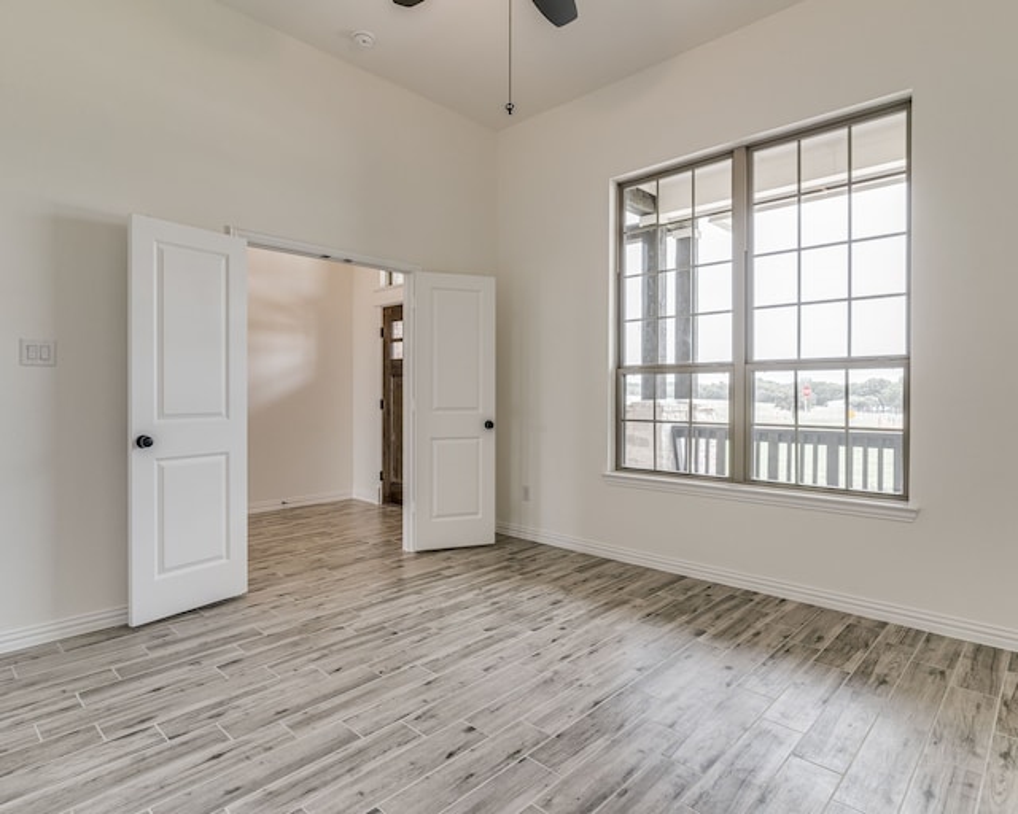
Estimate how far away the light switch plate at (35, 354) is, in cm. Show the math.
Opposite edges: (18, 352), (56, 352)
Physical size ≈ 18.5 cm
Size in the image = 56 − 18 = 38 px
Focal length ≈ 570 px
Depth = focal length × physical size ÷ size in the image = 570 × 18.5 ÷ 38 = 277.5 cm
